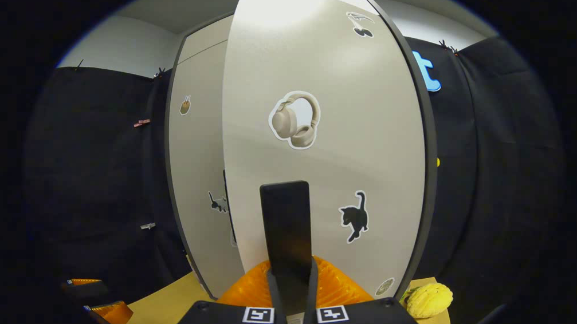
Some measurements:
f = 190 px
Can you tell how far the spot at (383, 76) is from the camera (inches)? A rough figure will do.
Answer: About 5 in.
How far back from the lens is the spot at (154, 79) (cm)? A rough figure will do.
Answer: Estimated at 78 cm.
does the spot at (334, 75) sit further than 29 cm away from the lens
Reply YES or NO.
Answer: NO
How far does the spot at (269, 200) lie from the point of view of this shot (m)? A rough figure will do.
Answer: The depth is 0.10 m.
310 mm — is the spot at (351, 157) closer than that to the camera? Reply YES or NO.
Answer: YES
